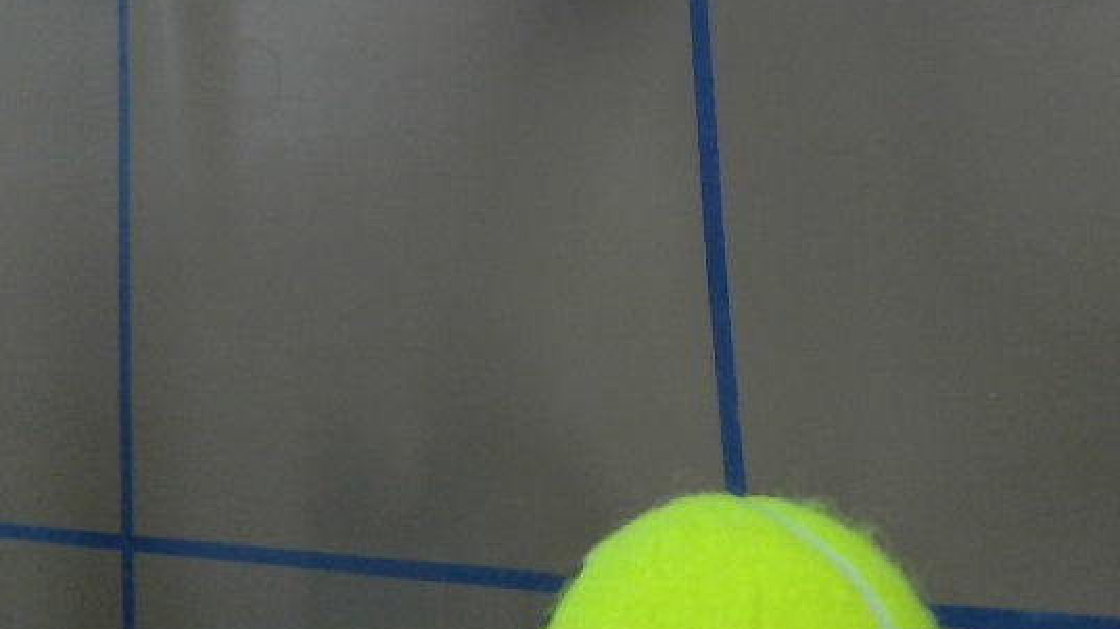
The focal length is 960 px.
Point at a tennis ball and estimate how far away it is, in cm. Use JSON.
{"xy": [719, 594], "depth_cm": 13.0}
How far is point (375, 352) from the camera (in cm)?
53.1
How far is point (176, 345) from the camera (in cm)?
58.9
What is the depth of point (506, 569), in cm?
49.0
